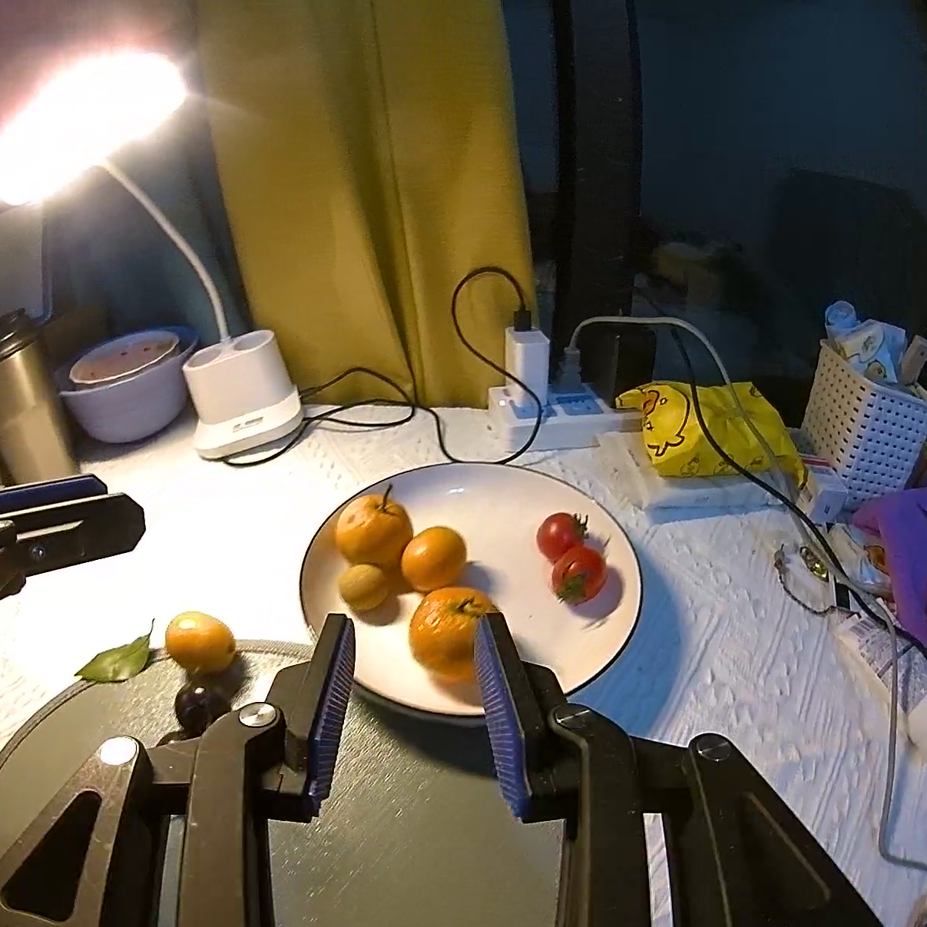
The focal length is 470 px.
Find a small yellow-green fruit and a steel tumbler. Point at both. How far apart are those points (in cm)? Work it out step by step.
Small yellow-green fruit: pixel (365, 586), depth: about 23.9 cm
Steel tumbler: pixel (17, 400), depth: about 27.4 cm
Gap across the image: about 31.8 cm
Depth gap = 27.4 - 23.9 = 3.5 cm
Total distance = sqrt(gap across the image^2 + depth gap^2) = sqrt(31.8^2 + 3.5^2) = 32.0 cm
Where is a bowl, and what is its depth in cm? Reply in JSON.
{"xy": [120, 385], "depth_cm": 34.2}
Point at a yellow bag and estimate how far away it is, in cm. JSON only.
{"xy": [677, 432], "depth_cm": 28.7}
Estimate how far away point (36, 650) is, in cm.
22.3
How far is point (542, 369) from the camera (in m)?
0.354
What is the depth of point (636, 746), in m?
0.071
